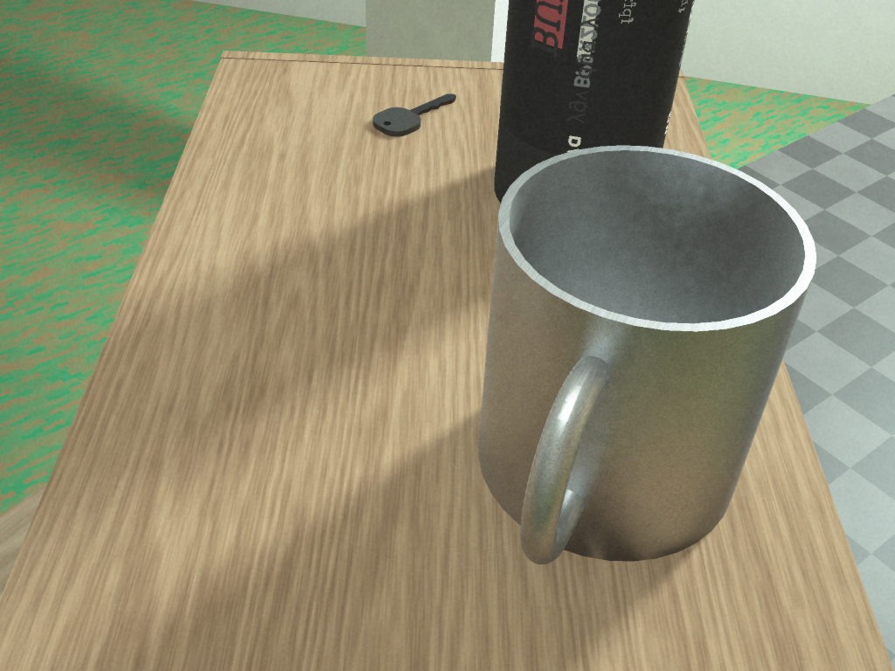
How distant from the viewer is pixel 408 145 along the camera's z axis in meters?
0.496

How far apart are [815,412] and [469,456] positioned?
1.623 feet

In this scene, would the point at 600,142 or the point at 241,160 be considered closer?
the point at 600,142

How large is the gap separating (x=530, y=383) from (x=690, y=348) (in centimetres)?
5.1

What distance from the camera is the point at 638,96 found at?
40.0 centimetres

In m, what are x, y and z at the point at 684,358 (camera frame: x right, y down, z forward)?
(0.061, 0.006, 0.252)

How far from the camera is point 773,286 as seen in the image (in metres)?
0.299

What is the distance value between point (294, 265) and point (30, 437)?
1.586 metres

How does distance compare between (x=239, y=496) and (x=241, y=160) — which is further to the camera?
(x=241, y=160)

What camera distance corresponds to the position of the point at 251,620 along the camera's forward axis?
0.953 ft

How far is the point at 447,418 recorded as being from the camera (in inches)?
13.97

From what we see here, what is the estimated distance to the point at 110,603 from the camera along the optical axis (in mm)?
293

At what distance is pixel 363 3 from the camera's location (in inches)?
123.59

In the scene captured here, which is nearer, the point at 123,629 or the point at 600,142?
the point at 123,629

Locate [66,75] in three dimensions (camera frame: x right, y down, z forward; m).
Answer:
(-1.117, -0.763, 2.866)

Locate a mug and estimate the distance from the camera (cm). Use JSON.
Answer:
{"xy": [647, 372], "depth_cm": 25.6}

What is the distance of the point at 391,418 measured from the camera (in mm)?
354

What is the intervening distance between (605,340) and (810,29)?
114.39 inches
